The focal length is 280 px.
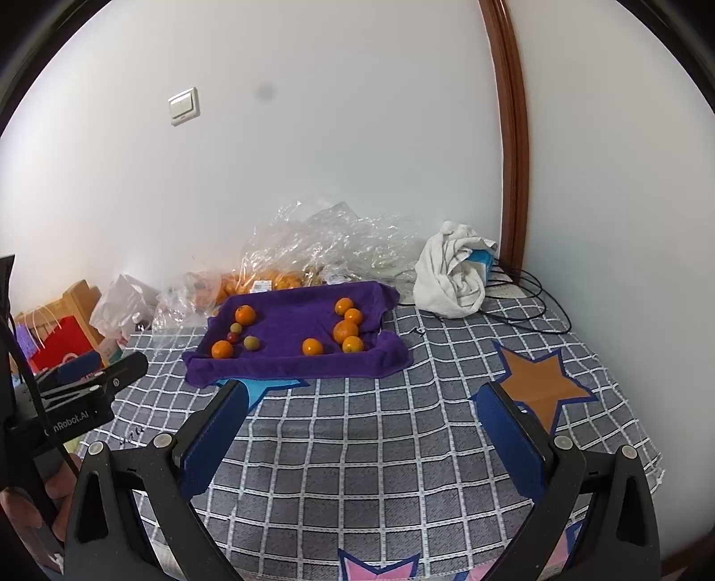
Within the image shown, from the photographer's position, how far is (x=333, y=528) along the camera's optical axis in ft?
0.69

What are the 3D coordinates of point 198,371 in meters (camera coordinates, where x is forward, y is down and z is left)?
(0.385, 0.109, 0.271)

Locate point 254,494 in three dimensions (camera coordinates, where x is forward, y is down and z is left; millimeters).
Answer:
(243, 219, 125)

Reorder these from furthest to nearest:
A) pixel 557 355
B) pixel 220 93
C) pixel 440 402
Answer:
pixel 220 93
pixel 557 355
pixel 440 402

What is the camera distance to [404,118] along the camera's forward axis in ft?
1.72

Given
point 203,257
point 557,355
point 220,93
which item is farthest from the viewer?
point 203,257

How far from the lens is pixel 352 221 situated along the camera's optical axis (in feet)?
2.05

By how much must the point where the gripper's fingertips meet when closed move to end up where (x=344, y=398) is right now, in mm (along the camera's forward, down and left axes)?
(232, 92, 26)

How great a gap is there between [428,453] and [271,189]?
623mm

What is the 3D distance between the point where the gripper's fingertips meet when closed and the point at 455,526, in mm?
213

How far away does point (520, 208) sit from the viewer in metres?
0.59

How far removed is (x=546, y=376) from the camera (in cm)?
32.8

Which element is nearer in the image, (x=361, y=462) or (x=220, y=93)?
(x=361, y=462)

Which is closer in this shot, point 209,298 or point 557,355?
point 557,355

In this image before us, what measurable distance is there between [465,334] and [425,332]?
0.07 metres

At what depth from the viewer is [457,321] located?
47.2 cm

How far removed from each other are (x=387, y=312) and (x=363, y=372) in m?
0.16

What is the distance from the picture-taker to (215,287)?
596 mm

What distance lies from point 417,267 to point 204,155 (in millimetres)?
582

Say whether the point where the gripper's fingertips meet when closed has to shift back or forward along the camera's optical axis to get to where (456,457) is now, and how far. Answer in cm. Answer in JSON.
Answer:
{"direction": "forward", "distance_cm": 12.7}

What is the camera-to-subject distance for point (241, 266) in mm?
626

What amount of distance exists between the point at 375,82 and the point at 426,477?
28.40 inches

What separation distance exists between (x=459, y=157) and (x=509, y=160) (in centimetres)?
13.1

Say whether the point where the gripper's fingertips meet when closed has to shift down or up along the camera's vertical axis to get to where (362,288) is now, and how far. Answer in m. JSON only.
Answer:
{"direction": "up", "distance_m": 0.067}

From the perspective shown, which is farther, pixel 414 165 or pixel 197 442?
pixel 414 165

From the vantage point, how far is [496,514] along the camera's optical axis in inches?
7.59

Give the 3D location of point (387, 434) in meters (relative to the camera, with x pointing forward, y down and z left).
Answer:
(0.307, 0.157, -0.030)
